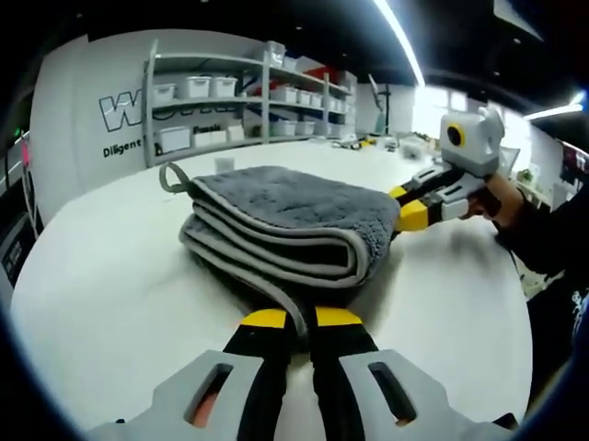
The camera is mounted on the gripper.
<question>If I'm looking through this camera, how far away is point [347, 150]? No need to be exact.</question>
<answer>101cm from the camera.</answer>
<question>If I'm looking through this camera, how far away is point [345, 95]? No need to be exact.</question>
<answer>402cm from the camera.</answer>
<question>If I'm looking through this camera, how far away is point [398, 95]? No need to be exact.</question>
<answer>456cm from the camera.</answer>
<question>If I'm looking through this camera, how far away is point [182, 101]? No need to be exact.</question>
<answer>146cm from the camera.</answer>
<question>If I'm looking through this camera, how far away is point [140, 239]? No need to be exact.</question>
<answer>20cm from the camera.</answer>
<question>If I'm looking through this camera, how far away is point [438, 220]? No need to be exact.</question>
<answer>16cm from the camera.</answer>
